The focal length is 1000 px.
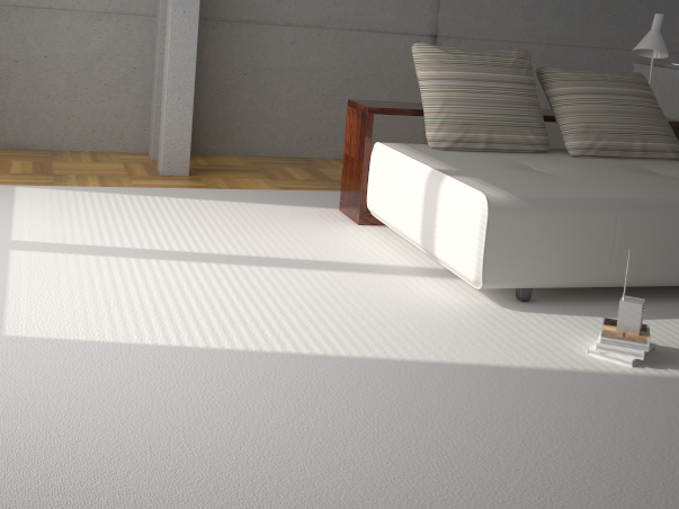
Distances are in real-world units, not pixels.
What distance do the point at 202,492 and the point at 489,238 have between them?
2116 mm

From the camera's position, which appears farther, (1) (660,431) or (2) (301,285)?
(2) (301,285)

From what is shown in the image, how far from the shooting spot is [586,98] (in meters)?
5.99

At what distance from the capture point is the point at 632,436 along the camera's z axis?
11.0 ft

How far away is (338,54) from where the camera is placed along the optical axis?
8.16 m

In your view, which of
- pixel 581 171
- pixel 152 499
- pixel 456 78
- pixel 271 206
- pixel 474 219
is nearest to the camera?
pixel 152 499

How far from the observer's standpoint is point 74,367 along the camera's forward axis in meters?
3.55

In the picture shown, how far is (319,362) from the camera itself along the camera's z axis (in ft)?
12.4

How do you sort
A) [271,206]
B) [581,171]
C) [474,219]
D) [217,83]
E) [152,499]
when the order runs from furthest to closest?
[217,83], [271,206], [581,171], [474,219], [152,499]

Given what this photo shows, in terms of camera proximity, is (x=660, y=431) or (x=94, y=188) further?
(x=94, y=188)

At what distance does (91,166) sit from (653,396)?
4701 millimetres

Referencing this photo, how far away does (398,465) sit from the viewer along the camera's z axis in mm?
3022

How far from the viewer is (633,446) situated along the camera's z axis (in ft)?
10.7

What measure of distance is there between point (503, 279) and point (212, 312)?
4.35ft

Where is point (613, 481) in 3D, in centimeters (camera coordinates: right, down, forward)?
(80, 66, 303)

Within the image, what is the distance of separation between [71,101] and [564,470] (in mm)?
5628

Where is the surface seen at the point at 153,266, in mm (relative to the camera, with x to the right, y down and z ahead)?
(-888, 52, 4829)

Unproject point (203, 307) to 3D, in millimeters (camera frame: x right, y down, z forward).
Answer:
(-574, 220, 4284)

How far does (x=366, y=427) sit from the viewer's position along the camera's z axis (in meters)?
3.26

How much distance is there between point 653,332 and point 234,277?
1.91 m

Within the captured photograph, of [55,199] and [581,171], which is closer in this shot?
[581,171]

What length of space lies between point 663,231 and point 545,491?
2.20 meters

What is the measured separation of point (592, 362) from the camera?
4.01 m
